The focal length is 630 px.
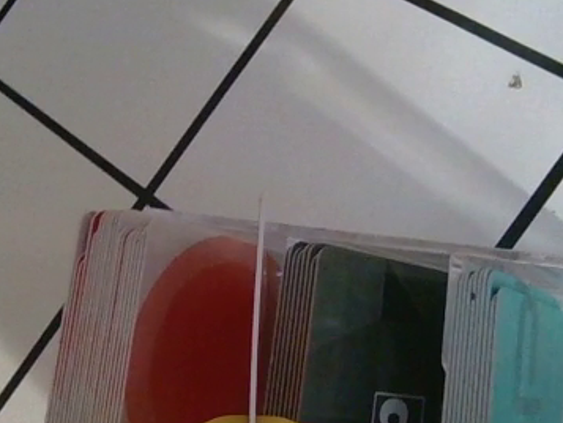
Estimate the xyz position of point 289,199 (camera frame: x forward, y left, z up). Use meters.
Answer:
(0.194, -0.002, 0.004)

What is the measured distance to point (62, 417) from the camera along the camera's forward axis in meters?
0.110

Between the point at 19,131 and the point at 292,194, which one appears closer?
the point at 292,194

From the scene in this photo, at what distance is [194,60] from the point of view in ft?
0.697

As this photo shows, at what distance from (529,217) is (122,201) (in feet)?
0.411

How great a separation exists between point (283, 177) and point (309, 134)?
16mm

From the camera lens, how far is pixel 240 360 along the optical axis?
11.0 centimetres

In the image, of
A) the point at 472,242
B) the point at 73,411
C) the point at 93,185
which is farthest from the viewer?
the point at 93,185

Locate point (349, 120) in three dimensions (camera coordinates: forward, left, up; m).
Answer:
(0.194, -0.021, 0.028)

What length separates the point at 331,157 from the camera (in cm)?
19.3

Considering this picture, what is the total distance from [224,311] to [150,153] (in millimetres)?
109

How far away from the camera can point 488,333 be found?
4.61 inches

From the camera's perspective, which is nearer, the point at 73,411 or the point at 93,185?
the point at 73,411

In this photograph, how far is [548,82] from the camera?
0.599 ft

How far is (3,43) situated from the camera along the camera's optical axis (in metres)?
0.235

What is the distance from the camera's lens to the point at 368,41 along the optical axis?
0.199 meters

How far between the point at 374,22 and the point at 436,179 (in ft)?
0.178

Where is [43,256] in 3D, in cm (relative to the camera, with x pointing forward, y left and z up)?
(21.1, 8.3, -1.6)

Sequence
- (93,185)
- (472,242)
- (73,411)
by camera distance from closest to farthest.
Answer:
(73,411) < (472,242) < (93,185)

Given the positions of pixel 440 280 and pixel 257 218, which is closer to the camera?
pixel 440 280

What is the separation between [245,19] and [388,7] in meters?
0.047

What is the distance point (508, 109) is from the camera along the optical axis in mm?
183
